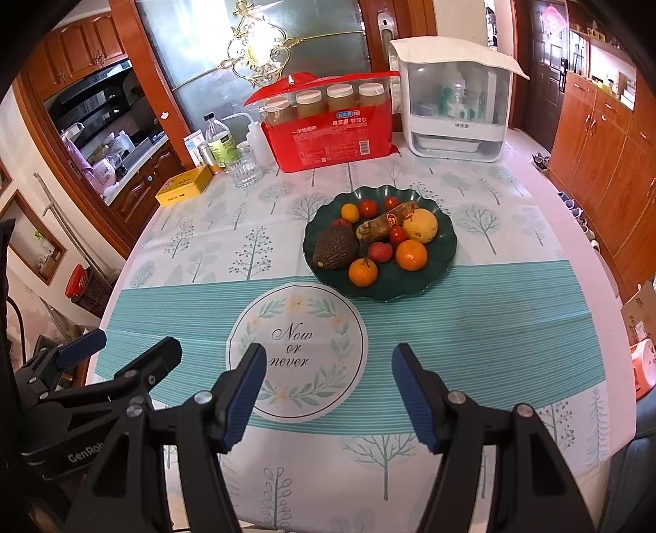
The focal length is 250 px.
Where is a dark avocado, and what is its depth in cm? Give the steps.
Location: (335, 247)
Opposite edges: (314, 247), (358, 247)
Apparent size = 358 − 314 = 44 px
True size ≈ 6.2 cm
Distance = focal length × true size ÷ apparent size = 250 × 6.2 ÷ 44 = 35.2 cm
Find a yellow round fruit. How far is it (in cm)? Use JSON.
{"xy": [419, 225], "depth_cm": 34.3}
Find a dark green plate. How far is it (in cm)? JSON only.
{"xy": [445, 256], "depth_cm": 33.0}
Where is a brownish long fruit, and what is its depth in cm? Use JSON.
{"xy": [382, 225], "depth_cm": 35.1}
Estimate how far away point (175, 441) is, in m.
0.063
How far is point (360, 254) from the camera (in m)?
0.361
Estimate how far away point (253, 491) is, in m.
0.220
